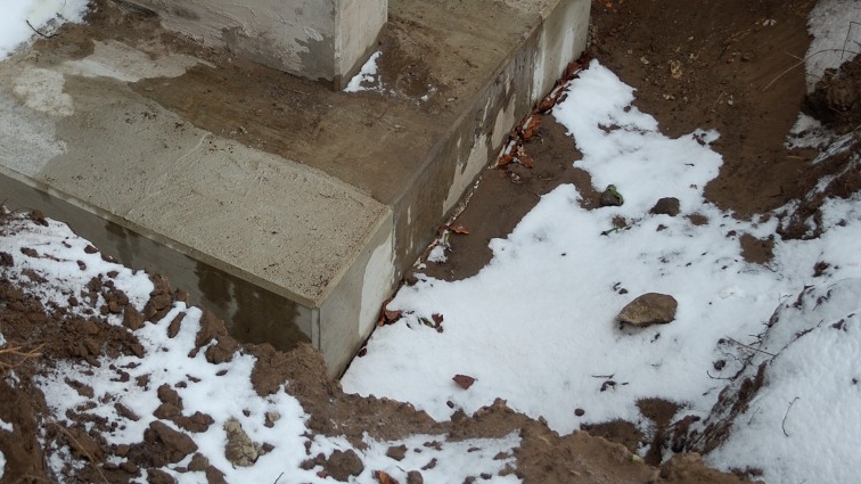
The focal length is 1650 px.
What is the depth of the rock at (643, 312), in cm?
398.3
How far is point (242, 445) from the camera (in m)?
3.365
